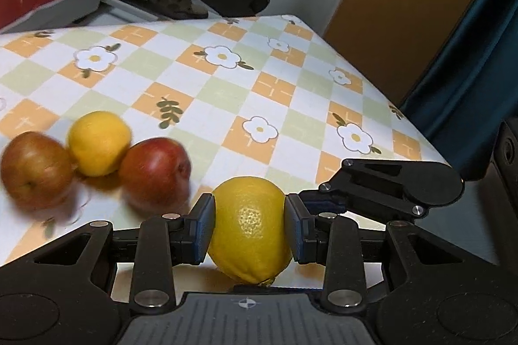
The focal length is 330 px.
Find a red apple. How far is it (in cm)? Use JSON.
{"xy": [155, 167], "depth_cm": 24.4}
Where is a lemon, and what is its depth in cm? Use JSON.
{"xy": [248, 248], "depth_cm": 15.1}
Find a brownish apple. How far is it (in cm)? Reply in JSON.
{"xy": [36, 169], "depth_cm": 20.7}
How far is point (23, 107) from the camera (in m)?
0.30
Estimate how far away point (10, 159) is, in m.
0.20
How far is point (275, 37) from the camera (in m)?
0.57
